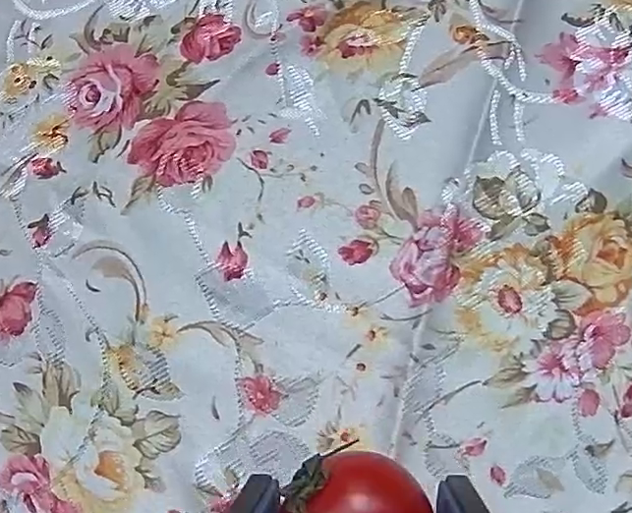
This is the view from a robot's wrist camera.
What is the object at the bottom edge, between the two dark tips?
A shiny red tomato
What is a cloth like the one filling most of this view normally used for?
Covering a table
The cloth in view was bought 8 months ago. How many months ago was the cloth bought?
The cloth was bought 8 months ago.
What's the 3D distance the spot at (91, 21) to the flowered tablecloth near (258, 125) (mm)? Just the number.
63
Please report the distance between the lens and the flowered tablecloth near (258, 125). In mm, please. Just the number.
191
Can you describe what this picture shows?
A shiny red tomato with a green stem sits between two dark gripper tips, over a pale cloth printed with pink, yellow and white flowers.
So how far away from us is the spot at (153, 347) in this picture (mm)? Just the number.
182
